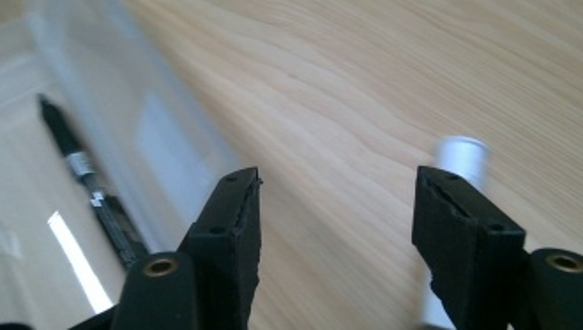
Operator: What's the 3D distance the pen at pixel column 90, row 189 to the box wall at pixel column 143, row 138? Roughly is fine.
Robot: Roughly 0.04 m
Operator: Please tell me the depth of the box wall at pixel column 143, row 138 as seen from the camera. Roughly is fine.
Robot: Roughly 0.22 m
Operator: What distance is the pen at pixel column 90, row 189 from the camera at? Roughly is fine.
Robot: Roughly 0.20 m
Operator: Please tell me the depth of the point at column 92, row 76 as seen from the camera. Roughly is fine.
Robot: Roughly 0.25 m
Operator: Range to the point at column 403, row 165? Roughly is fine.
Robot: Roughly 0.21 m
